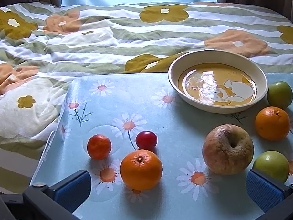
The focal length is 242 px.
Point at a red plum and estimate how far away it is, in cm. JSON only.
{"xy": [146, 140], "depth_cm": 36.9}
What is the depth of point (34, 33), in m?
1.10
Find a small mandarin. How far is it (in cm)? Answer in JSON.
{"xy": [98, 147], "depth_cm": 35.2}
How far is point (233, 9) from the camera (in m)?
1.25
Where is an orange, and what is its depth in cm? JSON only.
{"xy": [141, 170], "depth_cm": 30.6}
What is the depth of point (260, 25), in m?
1.17
